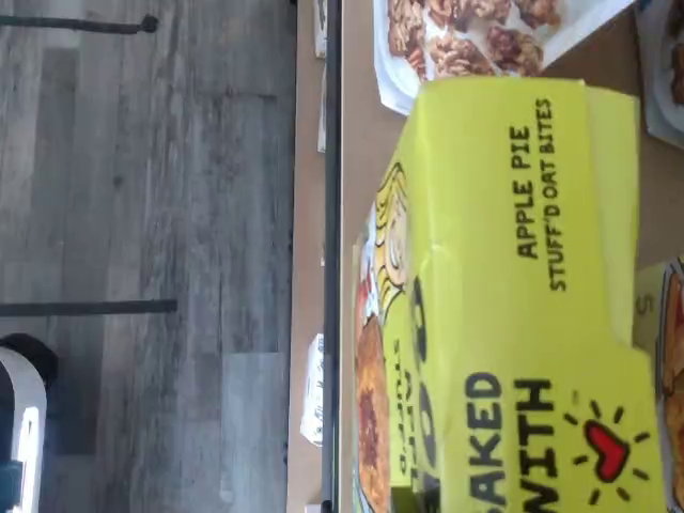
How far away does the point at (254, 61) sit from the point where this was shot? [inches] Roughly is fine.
That's 43 inches.
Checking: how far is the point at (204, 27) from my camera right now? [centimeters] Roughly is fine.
Estimated at 109 centimeters.
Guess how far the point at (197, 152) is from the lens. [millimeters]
Its depth is about 1039 millimeters.
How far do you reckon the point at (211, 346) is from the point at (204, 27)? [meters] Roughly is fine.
0.54 meters
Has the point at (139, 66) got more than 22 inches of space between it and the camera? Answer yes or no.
Yes.
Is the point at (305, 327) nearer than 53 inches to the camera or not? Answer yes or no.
Yes.
